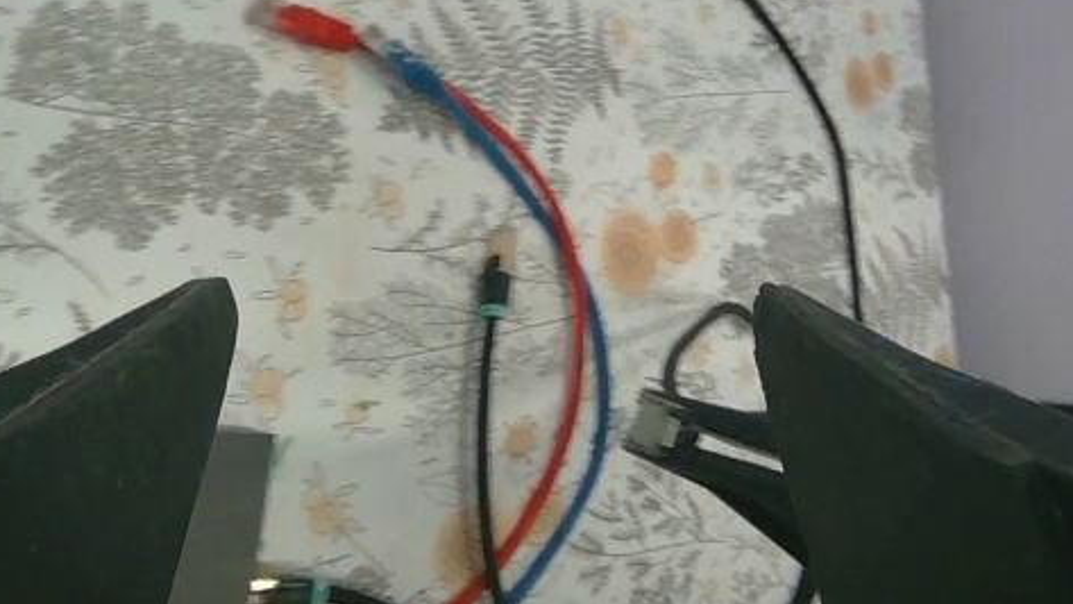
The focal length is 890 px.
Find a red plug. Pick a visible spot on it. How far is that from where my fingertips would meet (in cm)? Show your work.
Where the fingertips would meet: pixel (491, 304), depth ≈ 14.9 cm
Red plug: pixel (302, 23), depth ≈ 35.7 cm
Ahead = object depth - fingertip depth = 35.7 - 14.9 = 20.8 cm
Right of the fingertips ≈ -7.8 cm
Down from the fingertips ≈ -8.7 cm
Distance = √(ahead² + right² + down²) = √(20.8² + (-7.8)² + (-8.7)²) = 23.9 cm
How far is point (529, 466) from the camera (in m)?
0.421
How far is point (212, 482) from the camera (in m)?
0.303
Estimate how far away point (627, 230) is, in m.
0.479
